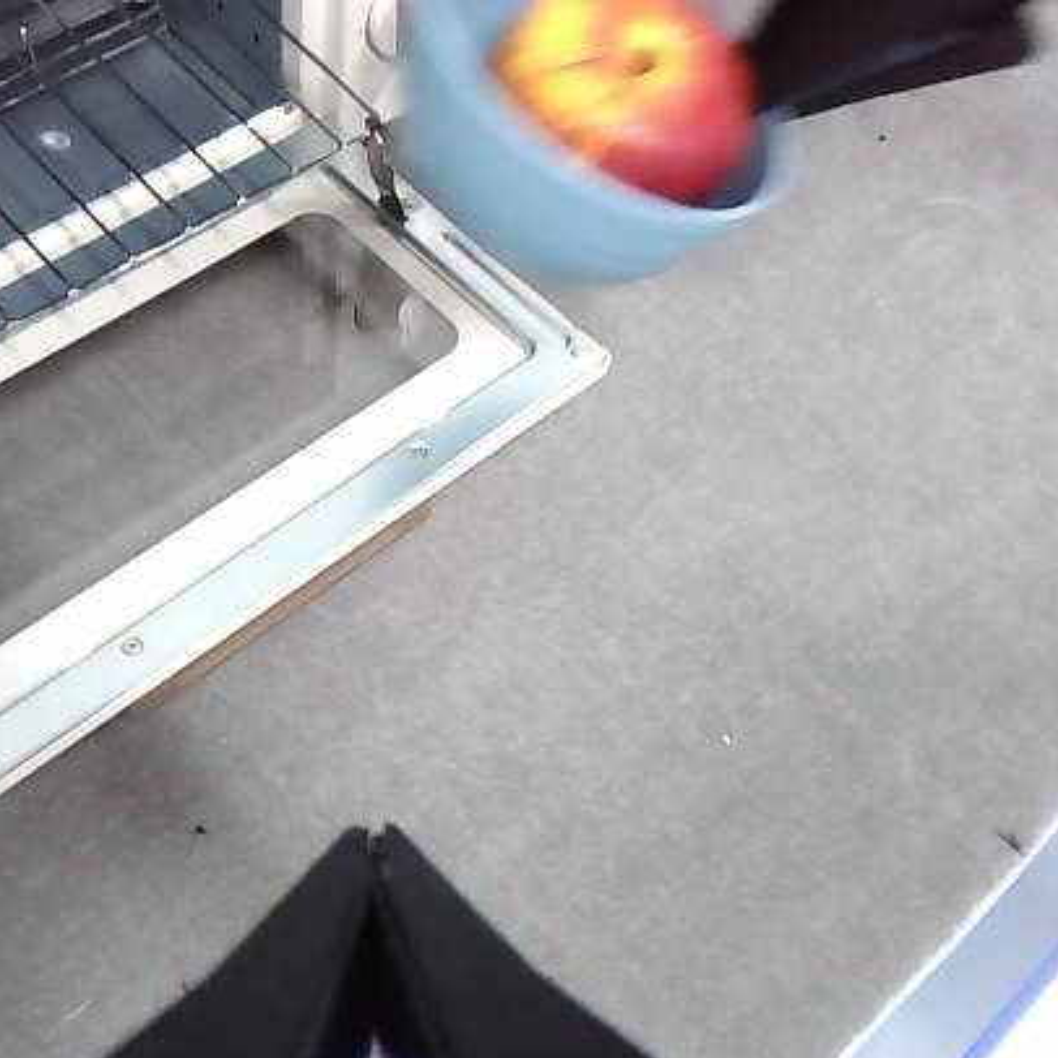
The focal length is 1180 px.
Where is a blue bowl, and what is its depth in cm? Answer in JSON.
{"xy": [551, 214], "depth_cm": 33.9}
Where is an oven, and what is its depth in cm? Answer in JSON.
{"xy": [24, 332], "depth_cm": 44.1}
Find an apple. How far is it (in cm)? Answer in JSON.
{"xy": [639, 84], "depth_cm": 32.9}
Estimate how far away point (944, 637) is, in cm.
44.1
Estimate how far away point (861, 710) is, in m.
0.425
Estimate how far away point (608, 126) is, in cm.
32.9
